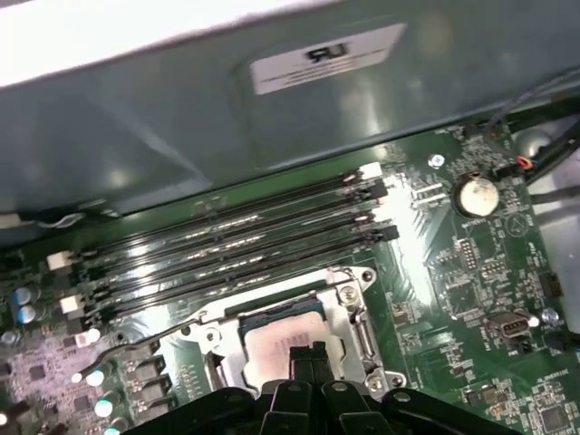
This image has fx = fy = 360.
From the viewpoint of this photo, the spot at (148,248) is 18 centimetres away.
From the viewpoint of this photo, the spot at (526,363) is 19 centimetres away.
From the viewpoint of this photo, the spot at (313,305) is 17 centimetres away.
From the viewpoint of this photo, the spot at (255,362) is 17 centimetres away.
